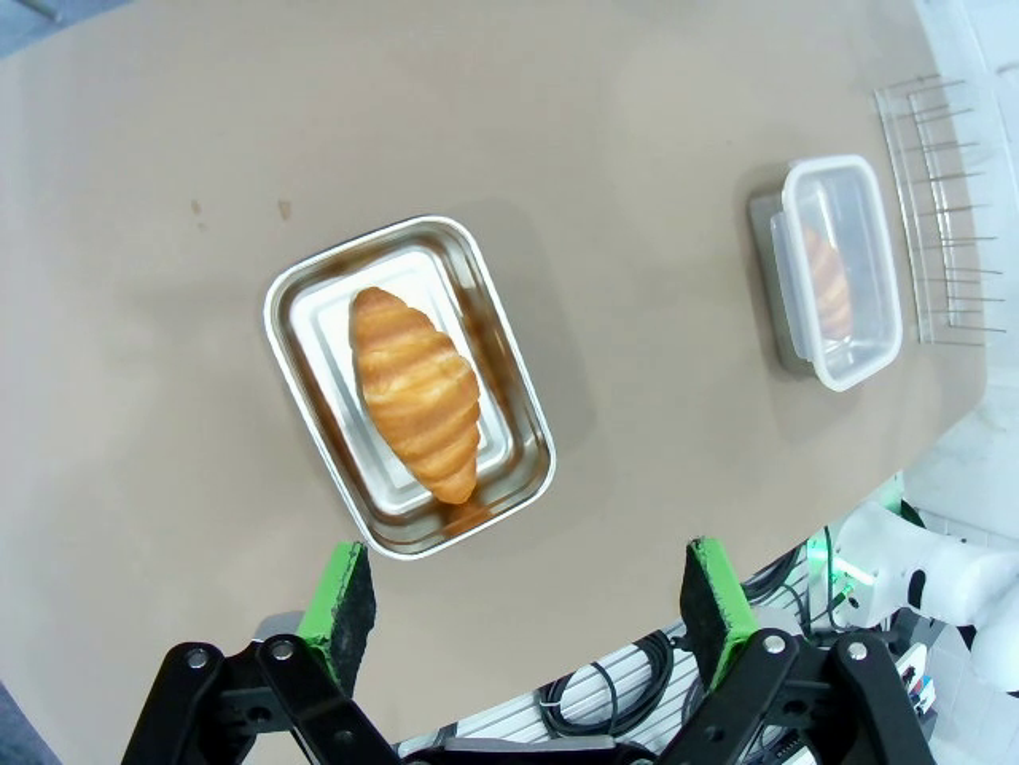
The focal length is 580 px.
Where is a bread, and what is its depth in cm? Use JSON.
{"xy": [419, 386], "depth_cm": 32.8}
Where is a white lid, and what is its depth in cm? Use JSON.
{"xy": [830, 230], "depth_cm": 47.5}
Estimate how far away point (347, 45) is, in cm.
32.5
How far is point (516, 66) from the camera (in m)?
0.36
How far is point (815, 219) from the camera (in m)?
0.47
